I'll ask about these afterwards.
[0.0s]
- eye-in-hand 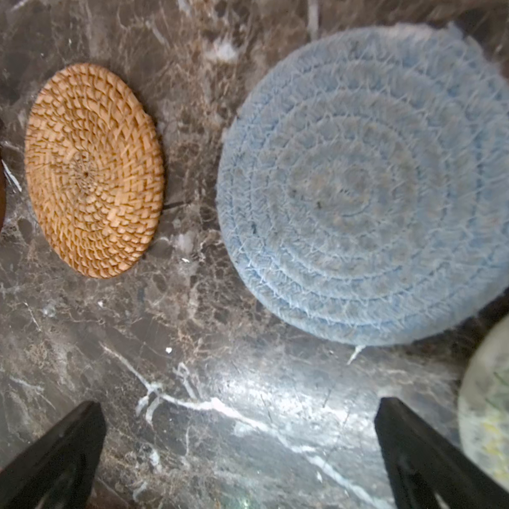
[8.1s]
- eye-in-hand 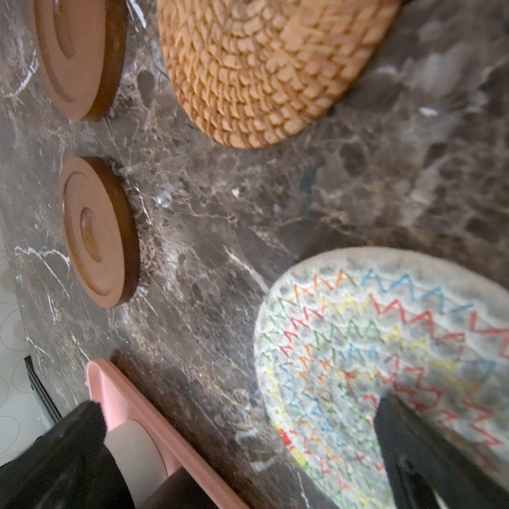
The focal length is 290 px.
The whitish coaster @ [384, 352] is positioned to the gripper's right.
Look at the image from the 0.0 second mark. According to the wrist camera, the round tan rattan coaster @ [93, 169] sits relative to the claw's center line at 56 mm up.
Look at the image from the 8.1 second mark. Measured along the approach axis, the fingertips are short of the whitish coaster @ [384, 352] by 6 mm.
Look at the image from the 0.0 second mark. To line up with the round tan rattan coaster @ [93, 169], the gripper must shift left.
